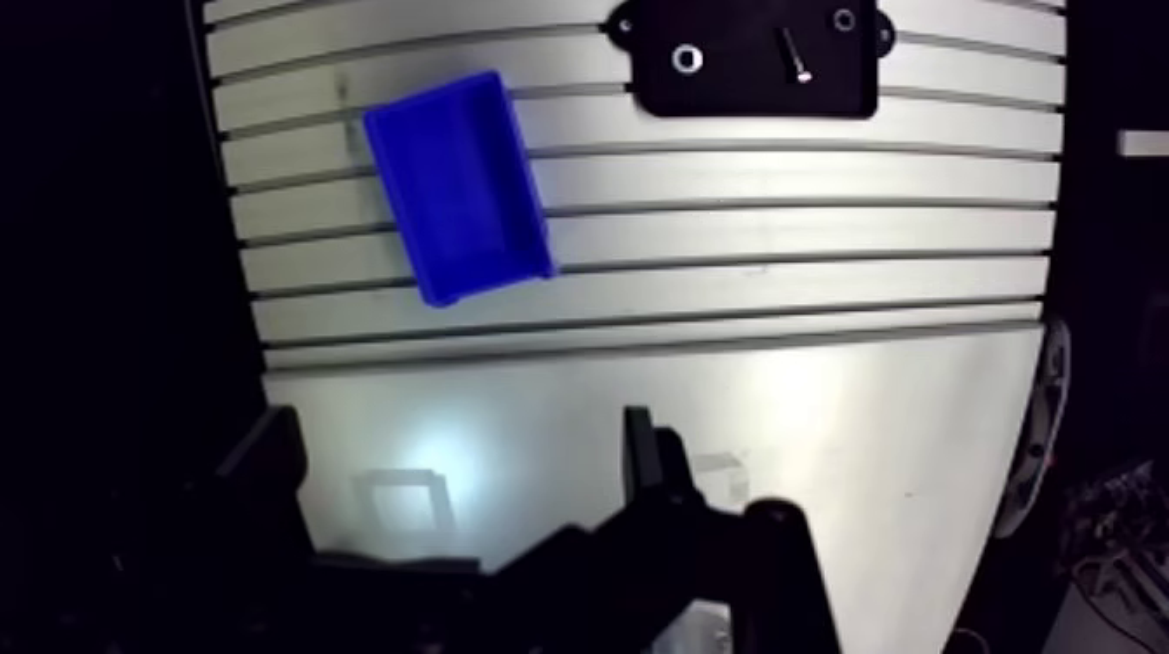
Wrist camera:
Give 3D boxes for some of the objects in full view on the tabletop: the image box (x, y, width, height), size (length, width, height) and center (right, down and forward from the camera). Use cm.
- blue plastic bin: [364, 71, 191, 235], [16.5, 10.5, 7.0], [-8.9, -10.6, 49.8] cm

